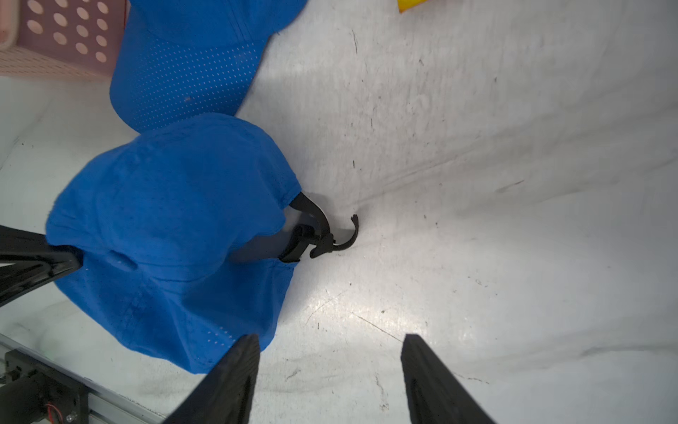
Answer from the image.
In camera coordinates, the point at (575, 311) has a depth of 6 in.
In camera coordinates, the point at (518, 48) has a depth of 6 in.
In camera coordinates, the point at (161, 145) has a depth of 5 in.
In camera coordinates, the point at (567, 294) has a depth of 6 in.
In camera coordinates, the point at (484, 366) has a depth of 7 in.
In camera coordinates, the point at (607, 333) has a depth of 6 in.
